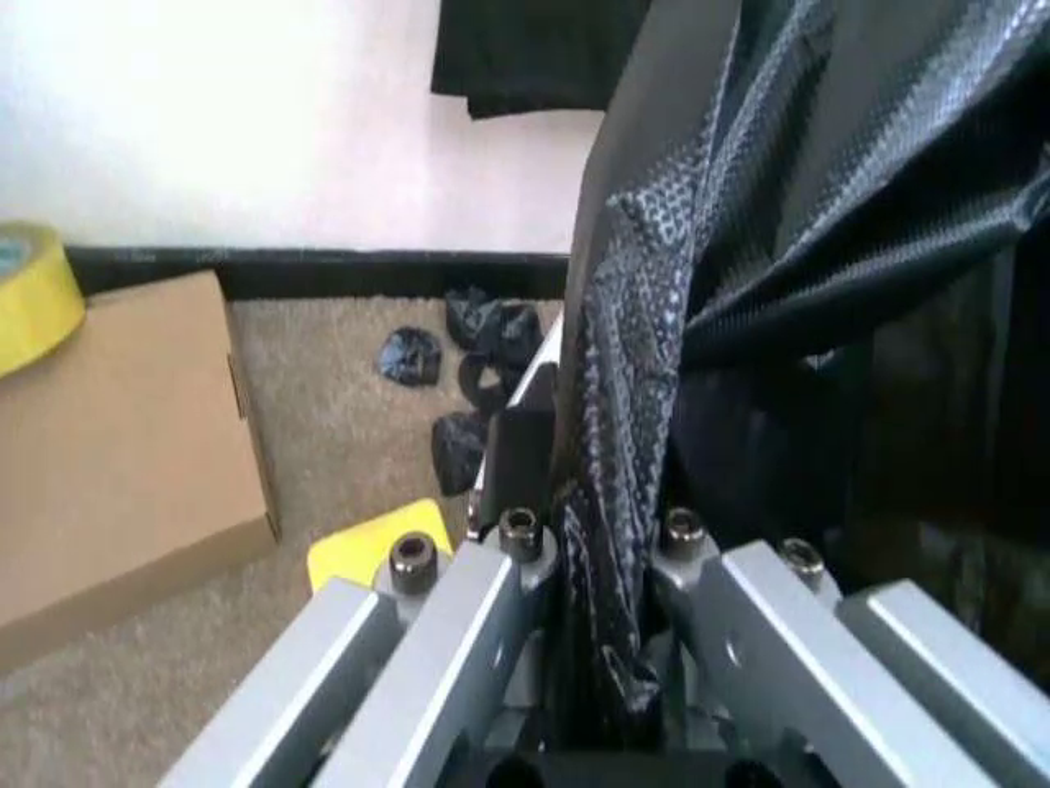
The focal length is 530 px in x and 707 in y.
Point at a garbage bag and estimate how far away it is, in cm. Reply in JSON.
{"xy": [410, 357], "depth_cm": 54.9}
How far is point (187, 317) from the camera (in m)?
0.447
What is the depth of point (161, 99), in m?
0.385
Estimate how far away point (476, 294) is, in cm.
58.7
